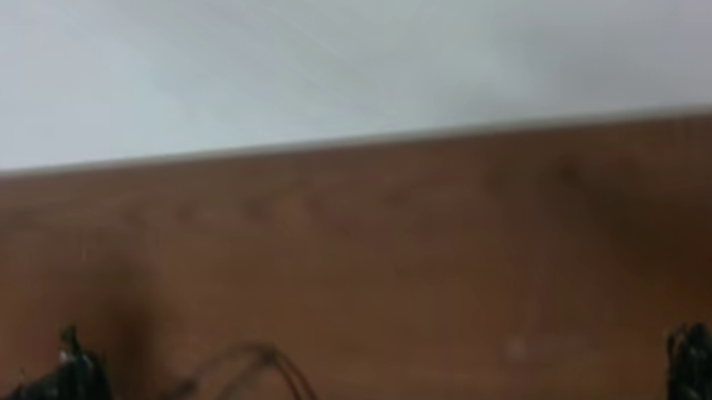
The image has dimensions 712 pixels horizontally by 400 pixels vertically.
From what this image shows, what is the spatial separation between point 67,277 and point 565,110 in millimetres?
736

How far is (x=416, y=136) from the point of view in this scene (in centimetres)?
77.8

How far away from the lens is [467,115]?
74.4 centimetres

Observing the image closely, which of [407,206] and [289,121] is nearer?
[407,206]

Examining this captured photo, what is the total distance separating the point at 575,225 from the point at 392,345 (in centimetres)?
25.4

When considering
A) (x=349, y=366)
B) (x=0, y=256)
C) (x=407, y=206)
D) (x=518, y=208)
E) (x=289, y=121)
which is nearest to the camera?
(x=349, y=366)

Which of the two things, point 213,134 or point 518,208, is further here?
point 213,134

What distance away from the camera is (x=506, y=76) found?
683 mm

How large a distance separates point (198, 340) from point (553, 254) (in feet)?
1.451

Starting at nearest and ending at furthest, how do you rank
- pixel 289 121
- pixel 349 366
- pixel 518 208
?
pixel 349 366 < pixel 518 208 < pixel 289 121

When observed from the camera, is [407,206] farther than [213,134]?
No

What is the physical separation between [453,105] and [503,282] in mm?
245

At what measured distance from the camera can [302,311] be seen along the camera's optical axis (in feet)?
2.235

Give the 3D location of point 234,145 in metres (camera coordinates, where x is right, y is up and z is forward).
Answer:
(-0.182, 0.083, 0.843)

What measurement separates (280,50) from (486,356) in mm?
430

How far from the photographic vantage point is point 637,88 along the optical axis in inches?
26.59

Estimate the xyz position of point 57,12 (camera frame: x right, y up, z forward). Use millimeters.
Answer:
(-356, 224, 671)

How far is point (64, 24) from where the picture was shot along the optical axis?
685mm

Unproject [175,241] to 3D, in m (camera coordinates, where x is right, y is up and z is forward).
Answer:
(-0.254, -0.058, 0.801)

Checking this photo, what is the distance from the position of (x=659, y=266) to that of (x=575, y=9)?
0.966ft

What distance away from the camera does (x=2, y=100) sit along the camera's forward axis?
2.654ft

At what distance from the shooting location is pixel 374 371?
24.25 inches

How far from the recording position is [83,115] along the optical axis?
820mm
